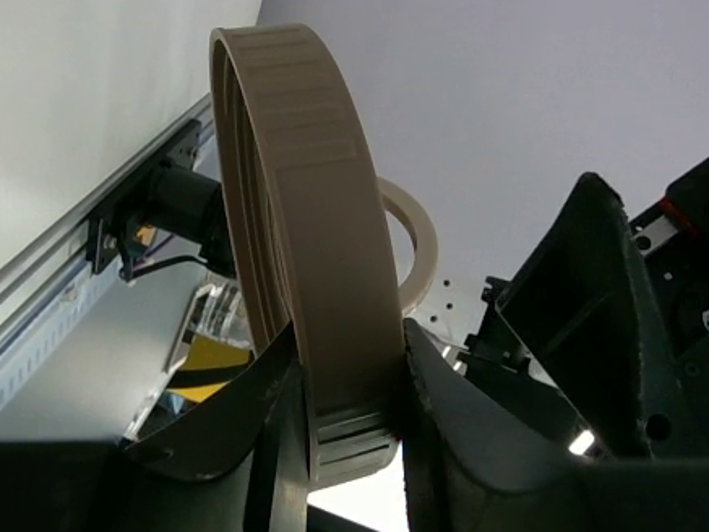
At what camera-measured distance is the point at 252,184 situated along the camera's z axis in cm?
19.1

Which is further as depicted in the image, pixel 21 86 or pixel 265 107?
pixel 21 86

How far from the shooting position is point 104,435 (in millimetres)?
822

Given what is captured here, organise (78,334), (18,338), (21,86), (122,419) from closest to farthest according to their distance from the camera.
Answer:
(21,86)
(18,338)
(78,334)
(122,419)

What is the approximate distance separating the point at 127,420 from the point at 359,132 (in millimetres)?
900

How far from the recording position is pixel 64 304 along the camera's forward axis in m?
0.51

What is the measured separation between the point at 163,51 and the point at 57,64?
15.4 centimetres

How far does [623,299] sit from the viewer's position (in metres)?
0.18

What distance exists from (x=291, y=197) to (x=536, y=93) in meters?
0.73

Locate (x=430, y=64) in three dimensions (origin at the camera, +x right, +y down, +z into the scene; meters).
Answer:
(0.094, -0.250, 0.778)

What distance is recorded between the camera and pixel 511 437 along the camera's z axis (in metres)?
0.08

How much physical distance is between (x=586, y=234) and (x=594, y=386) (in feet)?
0.20

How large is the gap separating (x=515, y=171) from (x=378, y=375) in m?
0.76

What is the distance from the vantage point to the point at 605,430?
0.21 meters

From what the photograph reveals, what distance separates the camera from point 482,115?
80.1 cm

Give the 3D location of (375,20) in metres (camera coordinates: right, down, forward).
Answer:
(0.026, -0.299, 0.761)

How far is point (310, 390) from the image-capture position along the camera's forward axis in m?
0.12

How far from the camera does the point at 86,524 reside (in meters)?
0.04

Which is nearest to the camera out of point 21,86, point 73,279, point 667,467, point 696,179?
point 667,467

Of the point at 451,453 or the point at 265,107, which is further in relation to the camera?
the point at 265,107

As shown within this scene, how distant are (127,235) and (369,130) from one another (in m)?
0.40

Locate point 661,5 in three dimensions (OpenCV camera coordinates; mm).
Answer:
(336, -286, 685)
